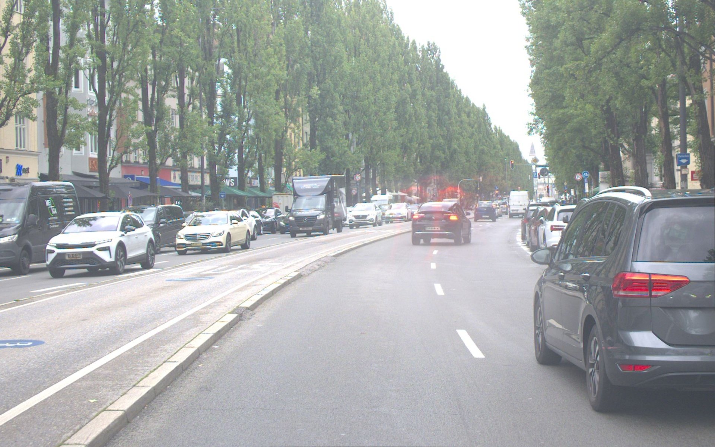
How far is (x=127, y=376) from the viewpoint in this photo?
34.9ft

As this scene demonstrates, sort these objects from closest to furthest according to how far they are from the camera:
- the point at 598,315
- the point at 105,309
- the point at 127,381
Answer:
the point at 598,315
the point at 127,381
the point at 105,309

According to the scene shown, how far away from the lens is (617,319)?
8.63 m

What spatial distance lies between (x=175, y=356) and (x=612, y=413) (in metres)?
4.69

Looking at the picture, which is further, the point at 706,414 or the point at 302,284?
the point at 302,284

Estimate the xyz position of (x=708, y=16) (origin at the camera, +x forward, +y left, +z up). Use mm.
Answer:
(33984, -9424, 5358)

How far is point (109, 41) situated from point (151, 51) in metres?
2.24

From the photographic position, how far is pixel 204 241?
149 feet

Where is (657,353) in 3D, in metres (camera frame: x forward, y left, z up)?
(8.28, -1.96, -0.86)

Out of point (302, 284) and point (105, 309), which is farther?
point (302, 284)

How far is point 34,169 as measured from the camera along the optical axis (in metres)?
69.7

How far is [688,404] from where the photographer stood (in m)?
8.96

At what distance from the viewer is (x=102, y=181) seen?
76285 millimetres

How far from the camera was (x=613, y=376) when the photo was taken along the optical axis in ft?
29.7

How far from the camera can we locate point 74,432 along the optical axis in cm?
806

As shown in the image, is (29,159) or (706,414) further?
(29,159)

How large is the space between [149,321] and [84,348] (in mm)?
2887

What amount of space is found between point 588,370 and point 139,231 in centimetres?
2458

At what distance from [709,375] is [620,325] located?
0.65 meters

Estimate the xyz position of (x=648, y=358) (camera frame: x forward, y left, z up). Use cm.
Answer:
(831, -191, -90)

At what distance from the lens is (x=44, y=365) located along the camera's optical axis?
37.9 feet

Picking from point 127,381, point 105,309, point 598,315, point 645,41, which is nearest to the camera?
point 598,315

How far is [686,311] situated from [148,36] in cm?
6718
